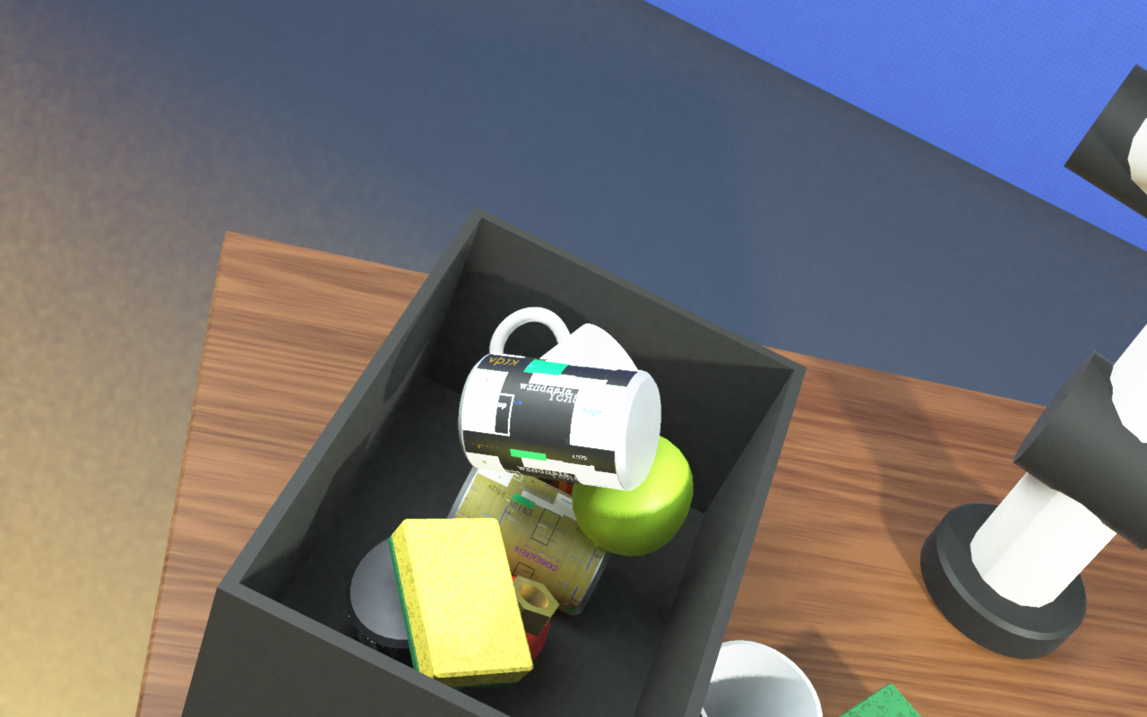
farther from viewpoint pixel column 922, row 227 vs the can @ column 536, row 533: pixel column 922, row 227
farther from viewpoint pixel column 618, row 629 vs the sponge @ column 460, row 602: pixel column 618, row 629
farther from viewpoint pixel column 1027, row 492 vs the nut @ column 534, row 604: pixel column 1027, row 492
farther from viewpoint pixel column 607, row 684 vs pixel column 737, row 161: pixel column 737, row 161
farther from viewpoint pixel column 359, row 586 vs pixel column 153, row 357: pixel column 153, row 357
the nut @ column 534, row 604 to the can @ column 536, row 533 dist (millimeters): 62
est. distance pixel column 359, row 586 to the sponge @ column 460, row 602 (millimeters): 84
dist pixel column 618, row 629 to pixel column 607, row 684 (millimeters): 48
